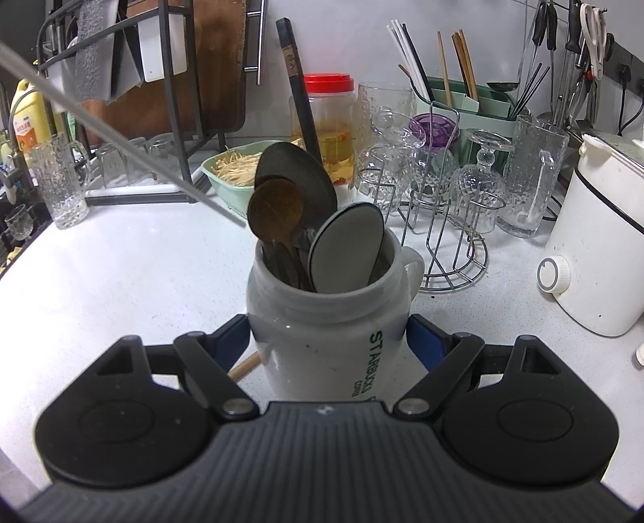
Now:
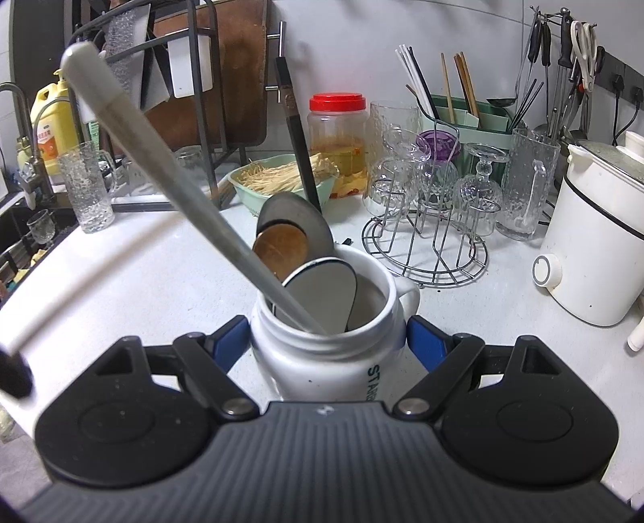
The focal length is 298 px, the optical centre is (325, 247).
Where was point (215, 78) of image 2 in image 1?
[189, 60]
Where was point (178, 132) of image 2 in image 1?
[152, 119]
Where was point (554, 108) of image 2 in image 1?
[560, 95]
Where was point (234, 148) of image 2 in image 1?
[210, 135]
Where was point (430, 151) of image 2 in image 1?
[424, 137]
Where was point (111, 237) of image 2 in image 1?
[86, 232]
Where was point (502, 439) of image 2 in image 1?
on the gripper
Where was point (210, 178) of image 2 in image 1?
[183, 168]
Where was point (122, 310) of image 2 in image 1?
[87, 316]
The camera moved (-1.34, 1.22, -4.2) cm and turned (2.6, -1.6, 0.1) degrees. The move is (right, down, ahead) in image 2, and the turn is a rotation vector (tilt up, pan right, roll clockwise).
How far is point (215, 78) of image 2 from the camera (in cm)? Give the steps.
Match in image 1: (189, 60)
Lens distortion: too large to triangulate
Depth ≈ 40.7 cm
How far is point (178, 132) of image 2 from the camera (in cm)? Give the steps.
Match in image 1: (152, 119)
Lens distortion: too large to triangulate
Depth ≈ 48.2 cm
